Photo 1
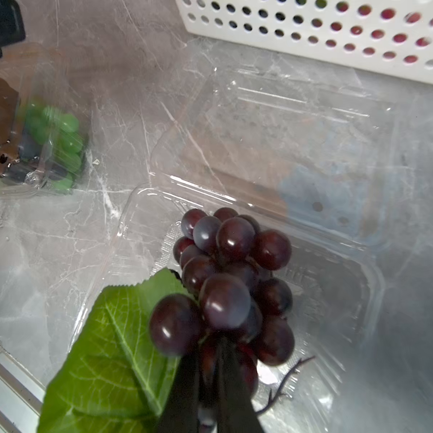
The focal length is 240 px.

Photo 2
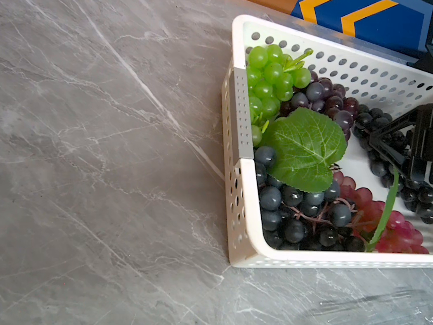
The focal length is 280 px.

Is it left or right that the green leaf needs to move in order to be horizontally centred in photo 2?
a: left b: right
a
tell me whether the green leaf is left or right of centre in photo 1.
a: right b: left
b
